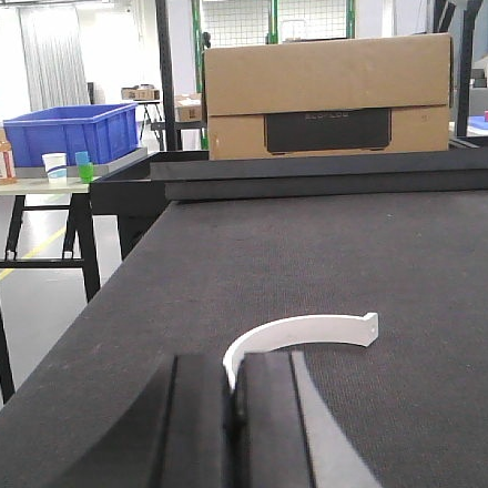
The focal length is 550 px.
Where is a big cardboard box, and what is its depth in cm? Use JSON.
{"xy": [339, 97], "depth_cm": 106.5}
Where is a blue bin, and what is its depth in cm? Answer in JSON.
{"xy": [103, 130], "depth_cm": 178.7}
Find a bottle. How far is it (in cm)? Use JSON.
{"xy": [85, 169], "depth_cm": 163.4}
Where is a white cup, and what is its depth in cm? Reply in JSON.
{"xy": [56, 162], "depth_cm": 167.4}
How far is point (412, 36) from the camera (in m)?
1.04
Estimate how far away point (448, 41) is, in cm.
105.9
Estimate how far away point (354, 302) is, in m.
0.58
